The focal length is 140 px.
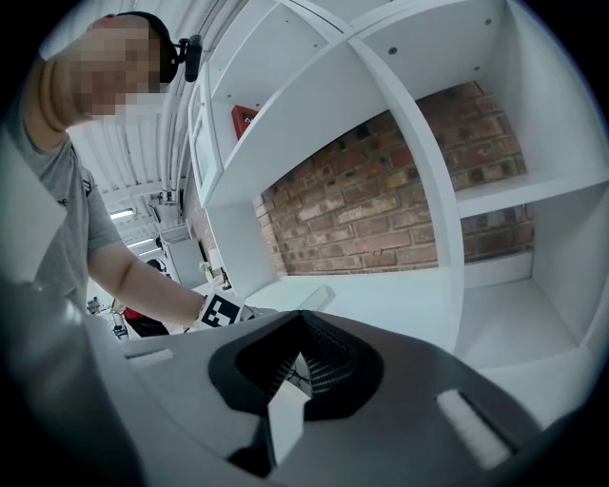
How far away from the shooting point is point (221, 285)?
4.562 ft

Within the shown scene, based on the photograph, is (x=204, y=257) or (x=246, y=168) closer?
(x=246, y=168)

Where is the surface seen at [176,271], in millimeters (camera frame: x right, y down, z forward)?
(-2024, 458, 1803)

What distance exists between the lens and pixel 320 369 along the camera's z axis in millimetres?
78

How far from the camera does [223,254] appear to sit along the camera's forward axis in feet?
1.890

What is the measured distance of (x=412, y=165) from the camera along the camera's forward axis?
31.8 centimetres

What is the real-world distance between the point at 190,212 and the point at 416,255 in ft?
10.557

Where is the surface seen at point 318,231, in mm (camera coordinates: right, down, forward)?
(55, -45, 592)

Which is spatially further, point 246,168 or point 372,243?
point 372,243

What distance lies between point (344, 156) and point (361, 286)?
0.430m

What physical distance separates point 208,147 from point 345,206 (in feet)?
1.600

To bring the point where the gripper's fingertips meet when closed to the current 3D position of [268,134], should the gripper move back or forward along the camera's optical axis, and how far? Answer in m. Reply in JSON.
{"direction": "forward", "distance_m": 0.167}

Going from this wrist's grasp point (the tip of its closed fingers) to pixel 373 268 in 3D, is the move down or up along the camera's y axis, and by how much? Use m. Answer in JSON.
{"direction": "down", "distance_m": 0.040}

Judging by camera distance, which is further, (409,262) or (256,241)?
(256,241)

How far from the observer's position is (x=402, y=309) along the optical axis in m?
0.318

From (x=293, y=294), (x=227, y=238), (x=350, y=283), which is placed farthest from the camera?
(x=227, y=238)

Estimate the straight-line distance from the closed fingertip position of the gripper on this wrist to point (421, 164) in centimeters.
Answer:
33.2

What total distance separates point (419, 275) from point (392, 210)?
20.2 cm

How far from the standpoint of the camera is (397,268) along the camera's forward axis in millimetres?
426

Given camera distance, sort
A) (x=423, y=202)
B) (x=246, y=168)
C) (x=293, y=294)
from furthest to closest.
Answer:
(x=293, y=294) > (x=246, y=168) > (x=423, y=202)

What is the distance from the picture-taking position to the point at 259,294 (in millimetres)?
611

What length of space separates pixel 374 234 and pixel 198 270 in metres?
2.649

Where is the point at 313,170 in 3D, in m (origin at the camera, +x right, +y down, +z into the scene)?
(0.033, -0.277, 0.520)

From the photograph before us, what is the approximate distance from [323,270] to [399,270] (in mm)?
316

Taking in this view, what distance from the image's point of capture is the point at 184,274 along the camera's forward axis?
188.5 centimetres

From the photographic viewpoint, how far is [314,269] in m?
0.668

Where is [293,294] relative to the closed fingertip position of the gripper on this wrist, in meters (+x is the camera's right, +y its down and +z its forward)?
(-0.035, 0.137, 0.402)
